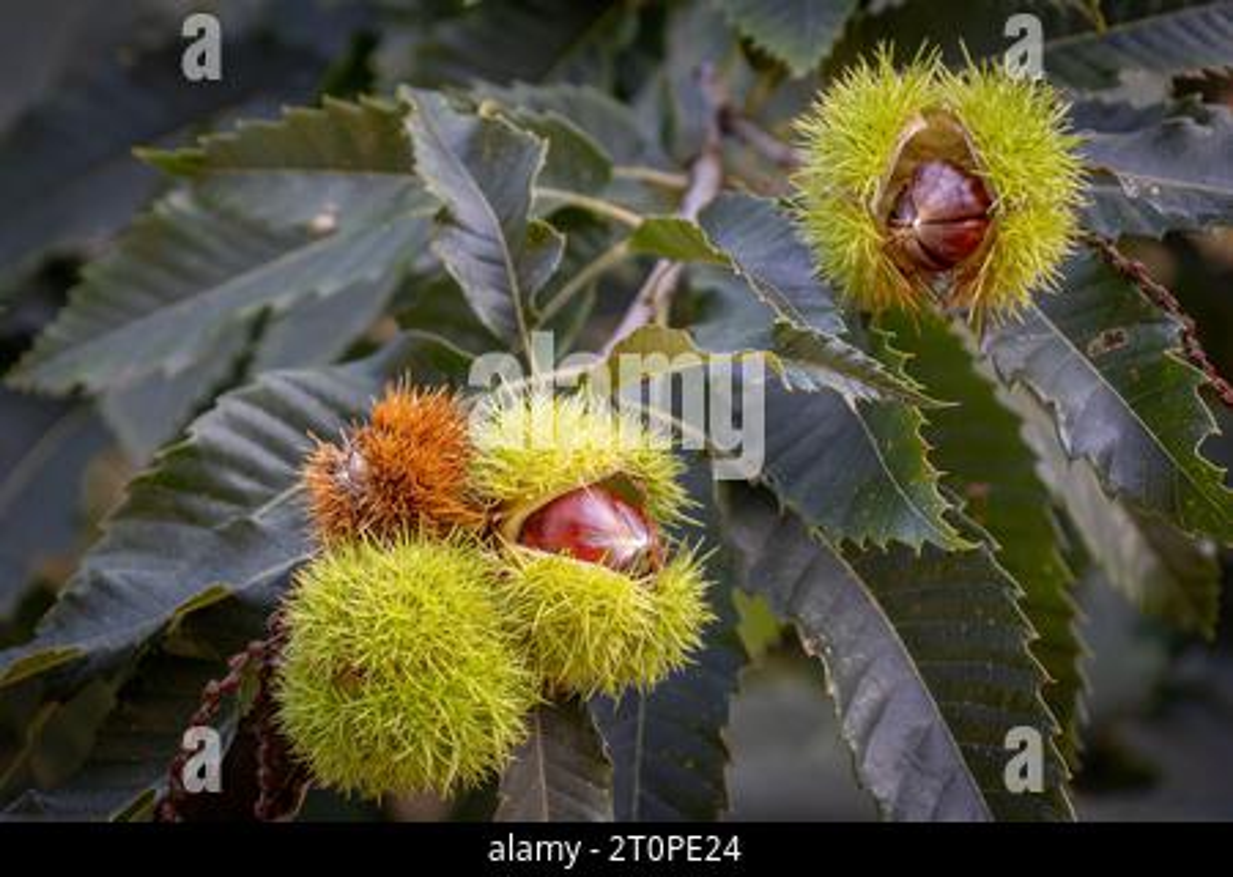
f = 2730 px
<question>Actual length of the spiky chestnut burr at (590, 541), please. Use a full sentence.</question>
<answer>Tip to tip, the spiky chestnut burr at (590, 541) measures about 2.6 inches.</answer>
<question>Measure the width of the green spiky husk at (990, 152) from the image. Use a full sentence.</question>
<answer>Edge to edge, the green spiky husk at (990, 152) spans 2.4 inches.</answer>
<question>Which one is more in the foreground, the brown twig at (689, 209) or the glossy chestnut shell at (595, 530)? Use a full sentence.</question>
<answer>The brown twig at (689, 209) and the glossy chestnut shell at (595, 530) differ in depth, and the closer of them is the glossy chestnut shell.</answer>
